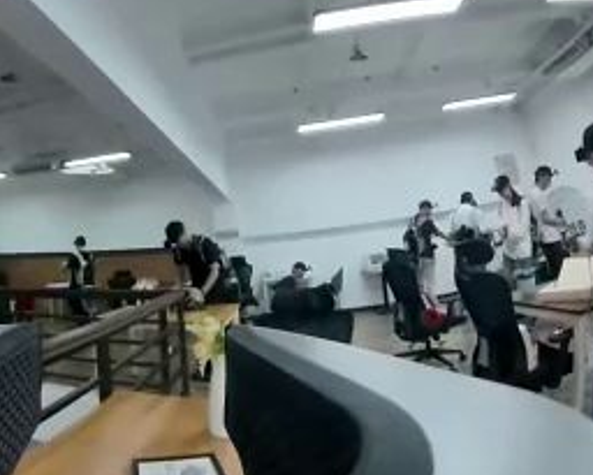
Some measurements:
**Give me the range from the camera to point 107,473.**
About 0.70 m.

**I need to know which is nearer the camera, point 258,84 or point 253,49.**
Point 253,49 is nearer.

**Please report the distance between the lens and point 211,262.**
Close to 3.43 m.

